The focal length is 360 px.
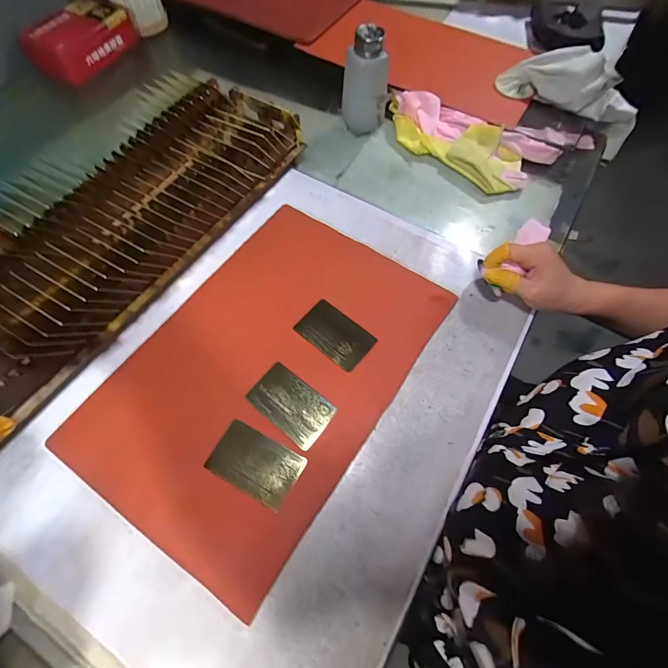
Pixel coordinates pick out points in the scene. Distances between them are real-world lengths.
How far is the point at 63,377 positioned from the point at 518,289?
0.491 m

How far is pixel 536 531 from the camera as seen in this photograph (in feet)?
0.613

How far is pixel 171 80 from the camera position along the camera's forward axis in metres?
0.499

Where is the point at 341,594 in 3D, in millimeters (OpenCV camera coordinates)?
(7, 224, 314)

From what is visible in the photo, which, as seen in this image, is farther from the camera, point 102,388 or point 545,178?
point 545,178

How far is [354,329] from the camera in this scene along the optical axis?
0.411 m

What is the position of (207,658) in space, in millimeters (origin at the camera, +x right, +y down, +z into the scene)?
(-102, 263, 295)

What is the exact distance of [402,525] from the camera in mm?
338

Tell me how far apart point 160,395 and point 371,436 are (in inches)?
8.69

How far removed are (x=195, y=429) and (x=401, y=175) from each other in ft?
1.482

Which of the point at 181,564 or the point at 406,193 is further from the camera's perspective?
the point at 406,193

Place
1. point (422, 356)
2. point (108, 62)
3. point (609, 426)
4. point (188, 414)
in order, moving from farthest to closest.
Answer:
point (108, 62) > point (422, 356) > point (188, 414) > point (609, 426)

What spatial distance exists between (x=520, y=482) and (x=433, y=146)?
1.646 ft

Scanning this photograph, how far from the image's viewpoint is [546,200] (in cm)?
52.6

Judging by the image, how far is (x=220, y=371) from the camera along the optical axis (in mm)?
392

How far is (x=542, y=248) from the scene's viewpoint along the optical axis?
1.347 ft

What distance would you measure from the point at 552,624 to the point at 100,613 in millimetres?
350

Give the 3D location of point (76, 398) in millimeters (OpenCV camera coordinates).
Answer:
(-270, 68, 381)

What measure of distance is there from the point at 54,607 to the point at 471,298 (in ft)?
1.662

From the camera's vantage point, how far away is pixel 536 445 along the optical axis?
0.771 feet

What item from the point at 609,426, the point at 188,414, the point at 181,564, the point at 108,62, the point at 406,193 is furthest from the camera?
the point at 108,62

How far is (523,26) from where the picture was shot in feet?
2.164
